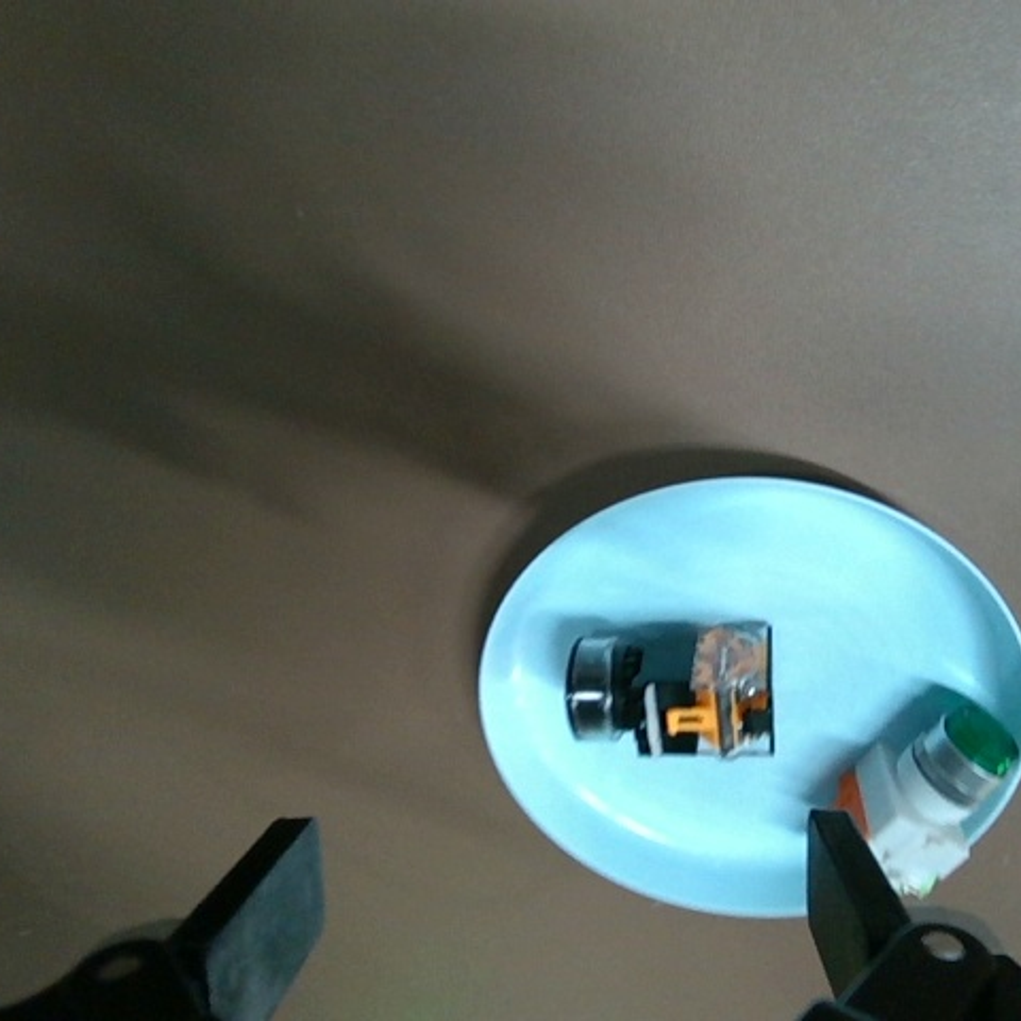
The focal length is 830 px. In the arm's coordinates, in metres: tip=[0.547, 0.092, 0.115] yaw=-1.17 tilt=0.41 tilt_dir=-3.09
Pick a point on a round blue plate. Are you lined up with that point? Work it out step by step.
Round blue plate: at (892, 626)
Going straight down, the gripper lands at: (641, 544)
Gap right in the image ≈ 0.083 m
Gap up in the image ≈ -0.027 m
Image right, in the arm's axes = (cos(yaw), sin(yaw)) = (cos(-1.17), sin(-1.17)) = (0.390, -0.921)
Image up, in the arm's axes = (-sin(yaw), cos(yaw)) = (0.921, 0.390)
Move = gap right * image right + gap up * image up = 0.083 * (0.390, -0.921) + (-0.027) * (0.921, 0.390) = (0.008, -0.087) m
Target = tip + move = (0.547, 0.092) + (0.008, -0.087) = (0.555, 0.005) m
Length of the move = sqrt(0.008^2 + (-0.087)^2) = 0.087 m
Lined up (within 0.02 m)? 0.087 >= 0.02, so no
